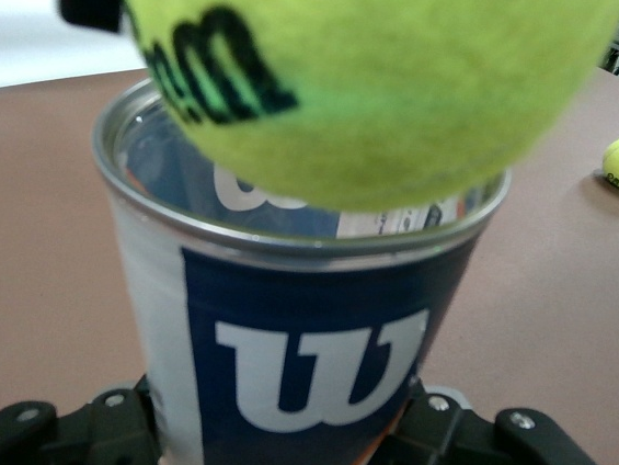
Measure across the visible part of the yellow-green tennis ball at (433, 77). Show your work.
Real size ≈ 7.1 cm
Endpoints: (153, 77), (586, 77)
Size in pixels = 586 − 153 = 433 px
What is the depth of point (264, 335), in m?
0.073
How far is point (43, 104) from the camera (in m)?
0.412
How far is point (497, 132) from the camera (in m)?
0.065
